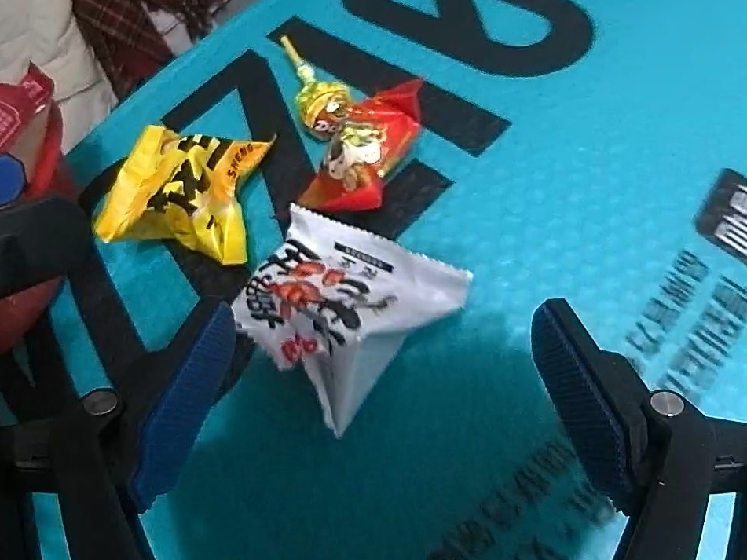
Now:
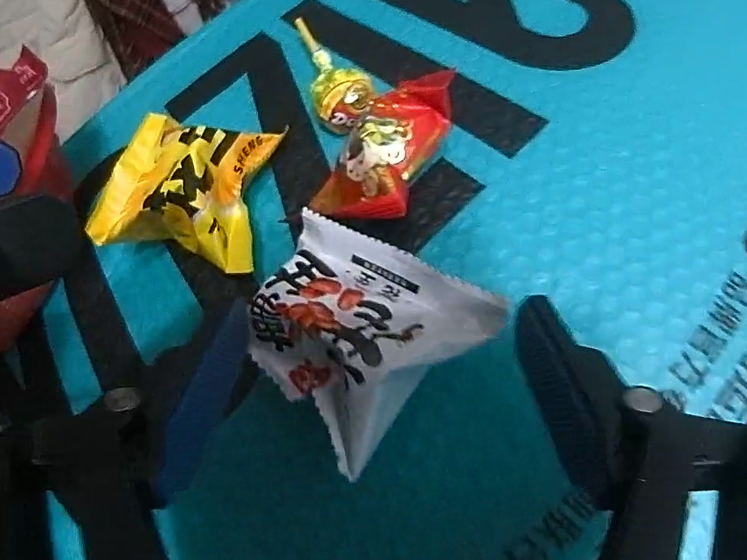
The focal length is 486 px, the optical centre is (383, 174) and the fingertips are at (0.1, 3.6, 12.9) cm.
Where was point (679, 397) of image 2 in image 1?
[634, 362]
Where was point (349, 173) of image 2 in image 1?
[331, 172]
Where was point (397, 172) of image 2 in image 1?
[373, 170]
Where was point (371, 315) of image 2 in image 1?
[352, 291]
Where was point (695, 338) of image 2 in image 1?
[649, 310]
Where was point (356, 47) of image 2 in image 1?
[336, 61]
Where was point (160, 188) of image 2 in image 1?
[162, 189]
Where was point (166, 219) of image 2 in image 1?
[168, 218]
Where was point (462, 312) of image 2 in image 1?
[431, 286]
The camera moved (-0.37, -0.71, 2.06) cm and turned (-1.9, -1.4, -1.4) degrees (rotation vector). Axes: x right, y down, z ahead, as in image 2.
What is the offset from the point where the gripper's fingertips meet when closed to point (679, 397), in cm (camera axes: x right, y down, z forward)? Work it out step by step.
Same point in image 1: (634, 362)
Lens distortion: too large to triangulate
Depth: about 11.1 cm
Right of the camera: about 8.6 cm
Down from the camera: about 6.5 cm
Offset = (right, down, depth) - fingertips = (8.6, 6.5, 11.1) - (0.1, 3.6, 12.9) = (8.5, 2.9, -1.8) cm
If I closed now, would that point be between the fingertips? no
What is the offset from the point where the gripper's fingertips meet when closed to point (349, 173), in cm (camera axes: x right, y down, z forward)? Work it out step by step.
Same point in image 1: (331, 172)
Lens distortion: small
Corrected for the turn = (331, 172) rotated by (1.9, 1.4, 1.4) degrees = (343, 155)
Shift in y = 155 - 173 = -18 px
Pixels from centre = 155 - 174 = -19 px
Depth = (focal length * move down - pixels from centre * move ahead) / shift = (486 * (-0.71) - (-19) * 2.06) / (-18) = (-345.06 - (-39.14)) / (-18) = -305.92 / (-18) = 17.0 cm
Right of the camera = (x - centre x) * depth / focal length = (349 - 383) * 17.0 / 486 = -1.2 cm
Down from the camera = (y - centre y) * depth / focal length = (173 - 174) * 17.0 / 486 = 0.0 cm
Offset = (right, down, depth) - fingertips = (-1.2, 0.0, 17.0) - (0.1, 3.6, 12.9) = (-1.3, -3.6, 4.1) cm
If I closed now, would that point be between the fingertips? no
